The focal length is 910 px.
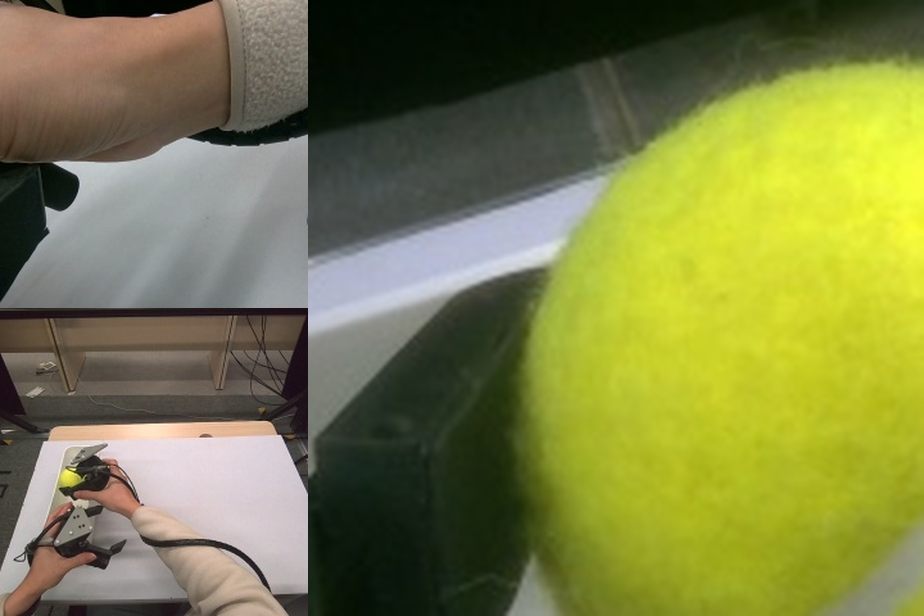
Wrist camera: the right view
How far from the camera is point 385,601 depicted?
0.239 ft

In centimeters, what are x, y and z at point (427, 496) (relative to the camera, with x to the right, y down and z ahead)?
(-1.3, 1.4, 7.0)

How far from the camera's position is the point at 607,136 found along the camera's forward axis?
1.28m

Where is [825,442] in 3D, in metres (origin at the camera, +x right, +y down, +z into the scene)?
(0.015, 0.010, 0.065)

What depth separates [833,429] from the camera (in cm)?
6.5

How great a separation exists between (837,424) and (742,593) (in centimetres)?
1.5

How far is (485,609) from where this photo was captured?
79 mm

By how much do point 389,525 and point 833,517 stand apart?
0.106 ft

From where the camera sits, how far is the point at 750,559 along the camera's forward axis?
6.8cm

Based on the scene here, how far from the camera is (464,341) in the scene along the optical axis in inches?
3.41

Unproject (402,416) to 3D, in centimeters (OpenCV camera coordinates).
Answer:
(-1.6, 0.8, 7.3)

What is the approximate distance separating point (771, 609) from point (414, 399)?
1.26 inches

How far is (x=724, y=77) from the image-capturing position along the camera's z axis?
1315 millimetres

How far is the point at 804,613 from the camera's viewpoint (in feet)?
0.22

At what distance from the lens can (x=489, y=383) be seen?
8.1cm
